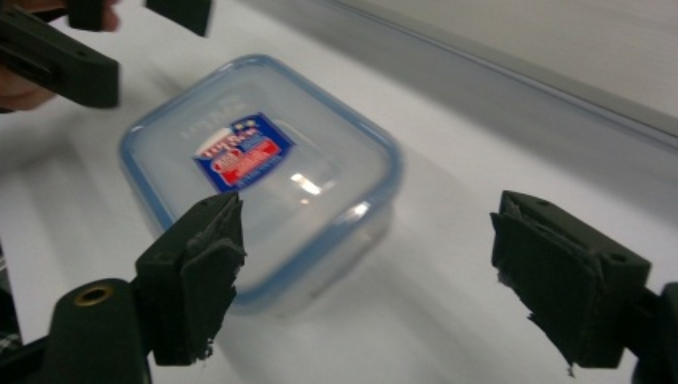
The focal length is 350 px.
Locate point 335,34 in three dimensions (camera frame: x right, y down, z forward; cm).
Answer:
(-0.3, -12.4, 27.4)

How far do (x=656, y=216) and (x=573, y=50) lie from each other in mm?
102

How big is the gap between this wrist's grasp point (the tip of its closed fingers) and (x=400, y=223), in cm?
6.8

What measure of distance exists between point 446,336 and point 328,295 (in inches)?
2.13

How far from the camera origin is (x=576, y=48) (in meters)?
0.198

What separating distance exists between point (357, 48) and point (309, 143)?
5.72 inches

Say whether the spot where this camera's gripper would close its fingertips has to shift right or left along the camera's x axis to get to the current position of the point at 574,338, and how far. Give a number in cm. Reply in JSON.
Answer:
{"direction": "right", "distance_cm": 3.9}

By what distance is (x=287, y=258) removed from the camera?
11.9 centimetres

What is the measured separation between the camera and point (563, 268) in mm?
72

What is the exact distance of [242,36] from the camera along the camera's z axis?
0.971 ft

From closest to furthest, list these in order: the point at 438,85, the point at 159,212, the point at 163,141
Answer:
the point at 159,212
the point at 163,141
the point at 438,85

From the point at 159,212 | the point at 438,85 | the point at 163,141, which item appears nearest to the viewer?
the point at 159,212

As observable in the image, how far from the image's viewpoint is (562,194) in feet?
0.552

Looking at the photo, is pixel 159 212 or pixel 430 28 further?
pixel 430 28

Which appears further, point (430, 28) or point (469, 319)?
point (430, 28)

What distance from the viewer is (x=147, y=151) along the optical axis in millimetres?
161

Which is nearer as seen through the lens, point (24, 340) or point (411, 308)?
point (411, 308)

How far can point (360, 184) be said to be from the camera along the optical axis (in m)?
0.130

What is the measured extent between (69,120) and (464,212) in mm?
295

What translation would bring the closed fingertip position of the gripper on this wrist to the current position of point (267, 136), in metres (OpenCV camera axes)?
(-0.039, -0.030, 0.038)

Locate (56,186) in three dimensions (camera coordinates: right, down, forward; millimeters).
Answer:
(-188, -3, 230)

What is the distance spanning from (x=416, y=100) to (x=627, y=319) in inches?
6.93

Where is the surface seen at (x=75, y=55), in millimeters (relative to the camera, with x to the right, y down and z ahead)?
(-100, -52, 132)

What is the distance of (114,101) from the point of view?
0.483ft

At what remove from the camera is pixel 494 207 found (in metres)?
0.172

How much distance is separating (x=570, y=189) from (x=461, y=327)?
3.47 inches

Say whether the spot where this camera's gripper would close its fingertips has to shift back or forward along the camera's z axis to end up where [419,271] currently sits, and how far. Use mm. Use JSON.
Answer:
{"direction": "forward", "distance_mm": 48}
